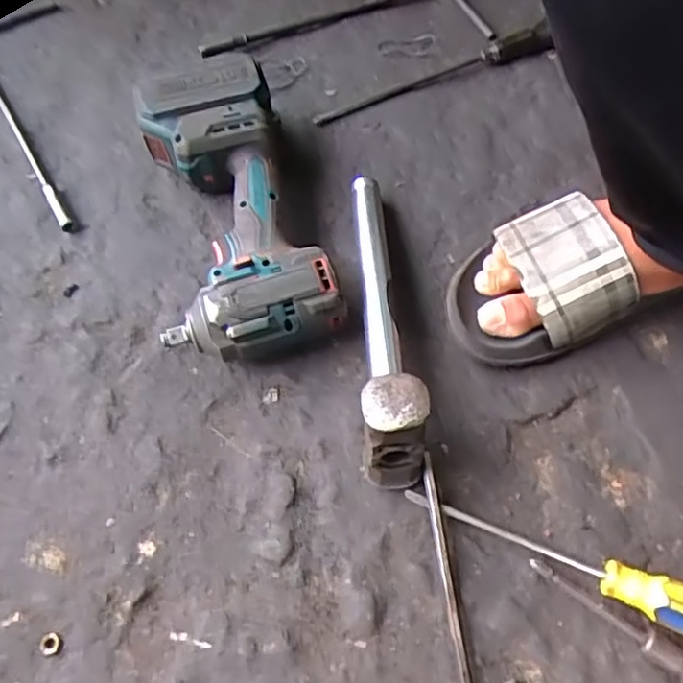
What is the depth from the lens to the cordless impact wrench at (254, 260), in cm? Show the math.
Edges: (167, 75), (260, 357)
True size across the view: about 24.5 cm
Size in pixels = sqrt((260 - 167)^2 + (357 - 75)^2) = 297 px
Focal length: about 630 px
Distance from the camera = focal length * true size / size in pixels = 630 * 24.5 / 297 = 52.0 cm
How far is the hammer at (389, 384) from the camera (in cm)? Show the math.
Edges: (375, 180), (387, 489)
True size across the view: about 24.4 cm
Size in pixels = sqrt((387 - 375)^2 + (489 - 180)^2) = 309 px
Distance from the camera = focal length * true size / size in pixels = 630 * 24.4 / 309 = 49.7 cm
